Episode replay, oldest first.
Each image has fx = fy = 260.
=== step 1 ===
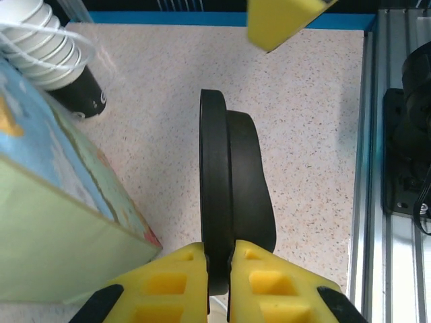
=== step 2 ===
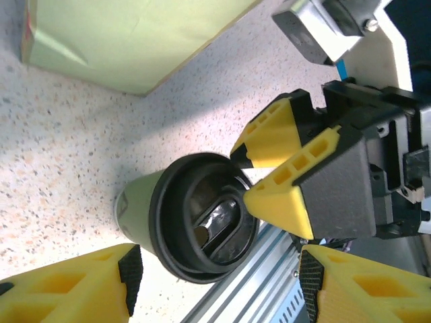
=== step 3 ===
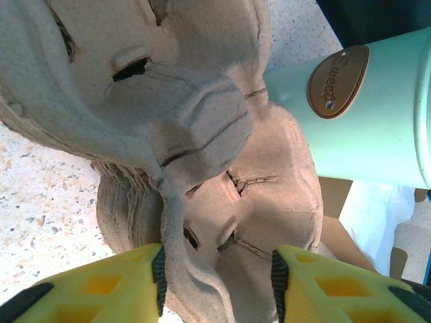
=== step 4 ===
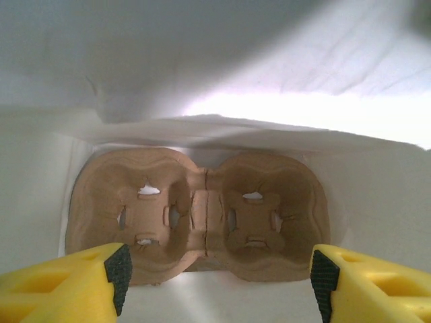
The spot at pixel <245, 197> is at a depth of 259 mm.
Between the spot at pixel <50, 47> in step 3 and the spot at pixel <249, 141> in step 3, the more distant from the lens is the spot at pixel <249, 141> in step 3.
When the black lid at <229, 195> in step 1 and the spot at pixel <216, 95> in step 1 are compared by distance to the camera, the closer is the black lid at <229, 195> in step 1.
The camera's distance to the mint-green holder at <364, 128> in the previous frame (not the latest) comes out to 160 mm.
